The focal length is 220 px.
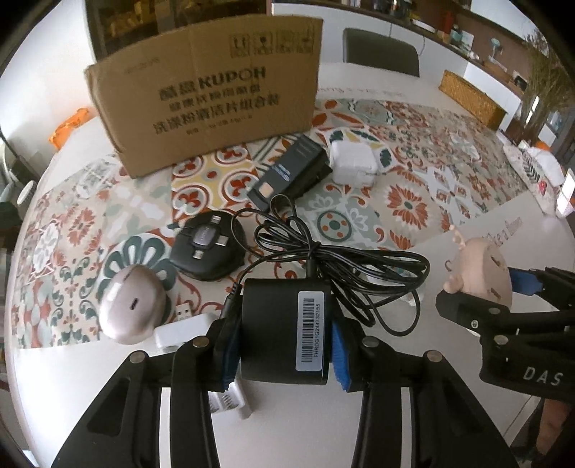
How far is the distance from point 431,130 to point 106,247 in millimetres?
513

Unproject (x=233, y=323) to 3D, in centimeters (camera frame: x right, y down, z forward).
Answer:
(-2.3, 3.5, 9.2)

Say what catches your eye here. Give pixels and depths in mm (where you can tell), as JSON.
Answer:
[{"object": "cardboard box", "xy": [205, 97], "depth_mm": 166}, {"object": "white USB plug", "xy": [180, 331], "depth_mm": 124}, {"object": "white charger", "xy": [354, 158], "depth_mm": 190}, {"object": "round black cable hub", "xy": [208, 248]}, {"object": "pinkish oval case", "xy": [131, 302], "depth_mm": 118}, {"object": "black power adapter", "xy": [273, 317], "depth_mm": 96}]

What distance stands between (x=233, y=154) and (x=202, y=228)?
0.396 feet

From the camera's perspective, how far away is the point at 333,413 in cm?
11.3

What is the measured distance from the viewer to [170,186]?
0.206 metres

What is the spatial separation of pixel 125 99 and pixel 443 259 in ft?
1.084

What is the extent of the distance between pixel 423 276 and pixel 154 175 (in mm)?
272

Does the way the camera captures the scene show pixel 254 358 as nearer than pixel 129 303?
Yes

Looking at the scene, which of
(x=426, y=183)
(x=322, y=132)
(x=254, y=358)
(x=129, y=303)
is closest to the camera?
(x=254, y=358)

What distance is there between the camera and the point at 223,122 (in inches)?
7.88

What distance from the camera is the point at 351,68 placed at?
1.522ft

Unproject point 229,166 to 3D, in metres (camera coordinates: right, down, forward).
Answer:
(-0.060, -0.083, 0.220)

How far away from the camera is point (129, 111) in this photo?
0.451 feet

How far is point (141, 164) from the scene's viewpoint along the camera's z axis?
0.636 feet

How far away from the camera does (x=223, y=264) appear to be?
0.143 m

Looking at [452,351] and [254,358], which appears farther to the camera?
[452,351]

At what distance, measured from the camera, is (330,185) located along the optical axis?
8.23 inches
